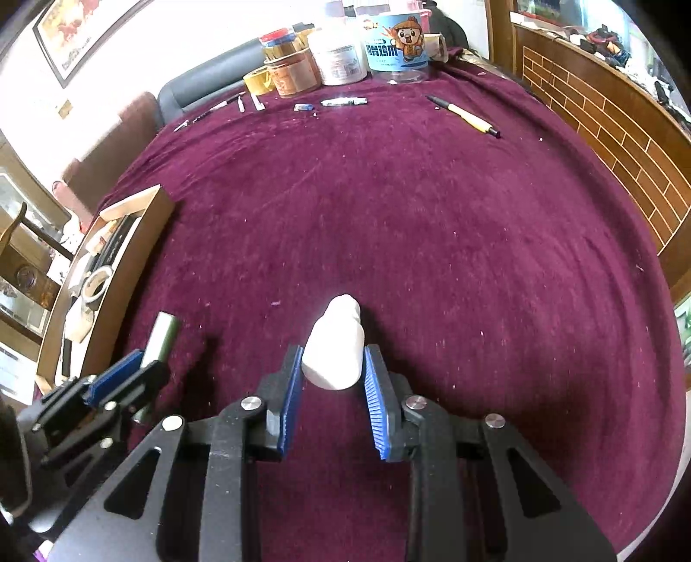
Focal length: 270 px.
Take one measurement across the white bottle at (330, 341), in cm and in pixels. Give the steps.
Physical size ~ 2.5 cm
Endpoints: (308, 339), (364, 345)
Size in pixels = sqrt((364 - 308)**2 + (345 - 339)**2) = 56 px
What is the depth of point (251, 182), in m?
0.26
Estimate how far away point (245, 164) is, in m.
0.29
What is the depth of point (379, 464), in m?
0.12
